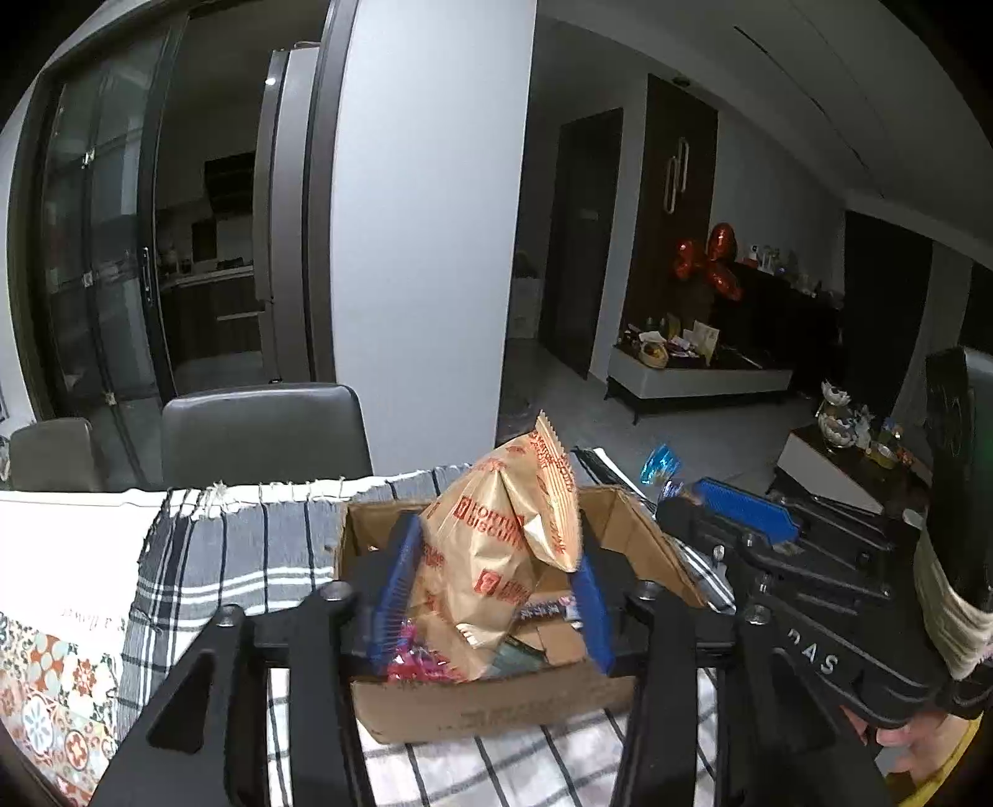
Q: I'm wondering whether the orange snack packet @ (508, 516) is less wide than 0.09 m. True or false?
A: True
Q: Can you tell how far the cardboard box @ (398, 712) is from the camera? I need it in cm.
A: 17.0 cm
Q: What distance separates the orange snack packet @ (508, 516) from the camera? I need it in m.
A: 0.105 m
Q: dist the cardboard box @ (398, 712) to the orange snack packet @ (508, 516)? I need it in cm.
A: 16.8 cm
